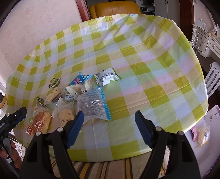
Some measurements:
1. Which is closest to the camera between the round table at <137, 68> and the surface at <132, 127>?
surface at <132, 127>
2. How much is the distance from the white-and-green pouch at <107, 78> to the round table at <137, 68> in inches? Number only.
4.3
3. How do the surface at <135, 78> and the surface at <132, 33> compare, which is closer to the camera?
surface at <135, 78>
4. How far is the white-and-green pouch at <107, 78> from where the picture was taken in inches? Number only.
9.1
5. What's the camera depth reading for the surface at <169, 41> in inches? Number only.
8.5
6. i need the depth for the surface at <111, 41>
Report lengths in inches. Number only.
15.0
